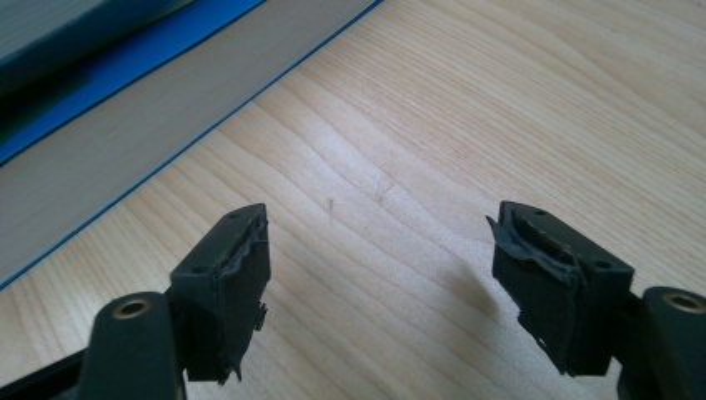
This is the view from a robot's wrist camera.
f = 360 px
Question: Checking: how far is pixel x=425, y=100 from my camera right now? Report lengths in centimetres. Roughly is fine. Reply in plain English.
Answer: Its depth is about 15 cm.

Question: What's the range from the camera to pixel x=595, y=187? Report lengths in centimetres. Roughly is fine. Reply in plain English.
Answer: I'd say 13 cm.

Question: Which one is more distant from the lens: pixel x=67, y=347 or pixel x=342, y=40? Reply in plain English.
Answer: Pixel x=342, y=40 lies farther out.

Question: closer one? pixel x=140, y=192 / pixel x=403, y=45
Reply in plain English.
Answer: pixel x=140, y=192

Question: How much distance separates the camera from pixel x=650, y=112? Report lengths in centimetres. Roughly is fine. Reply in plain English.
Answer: Estimated at 14 cm.

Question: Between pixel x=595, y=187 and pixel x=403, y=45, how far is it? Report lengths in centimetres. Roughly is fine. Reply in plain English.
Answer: Roughly 10 cm in a straight line.

